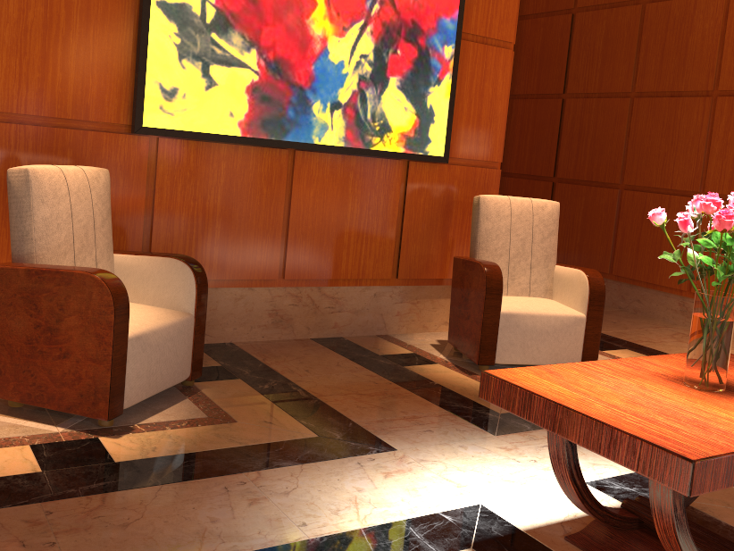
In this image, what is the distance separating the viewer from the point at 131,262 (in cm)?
363

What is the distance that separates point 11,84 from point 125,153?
0.61 meters

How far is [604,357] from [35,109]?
3.60 metres

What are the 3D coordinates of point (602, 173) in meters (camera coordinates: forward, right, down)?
(7.06, 2.12, -0.92)

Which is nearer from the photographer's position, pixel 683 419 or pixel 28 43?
pixel 683 419

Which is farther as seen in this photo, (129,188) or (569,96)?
(569,96)

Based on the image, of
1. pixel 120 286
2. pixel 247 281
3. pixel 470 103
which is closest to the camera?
pixel 120 286

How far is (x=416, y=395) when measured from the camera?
3884mm

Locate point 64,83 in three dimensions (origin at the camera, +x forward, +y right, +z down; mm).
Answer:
(3791, -1462, -928)

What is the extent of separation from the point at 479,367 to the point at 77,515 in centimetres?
254

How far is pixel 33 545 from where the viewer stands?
220cm

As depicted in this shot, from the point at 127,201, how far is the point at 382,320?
181cm

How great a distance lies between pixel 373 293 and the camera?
5.01 metres

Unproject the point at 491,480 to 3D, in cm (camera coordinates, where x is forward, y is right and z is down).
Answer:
(293, 45, 75)

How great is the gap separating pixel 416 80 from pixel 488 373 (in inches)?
113

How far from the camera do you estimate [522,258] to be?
4790mm

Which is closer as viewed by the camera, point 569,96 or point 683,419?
point 683,419

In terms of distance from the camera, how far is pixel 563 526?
261cm

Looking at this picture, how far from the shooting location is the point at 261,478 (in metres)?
2.76

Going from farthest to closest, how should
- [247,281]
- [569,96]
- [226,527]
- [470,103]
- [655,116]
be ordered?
[569,96] > [655,116] > [470,103] > [247,281] > [226,527]

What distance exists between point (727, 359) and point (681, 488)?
71 cm

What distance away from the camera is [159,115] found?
3998 mm

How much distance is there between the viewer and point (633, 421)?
6.59ft
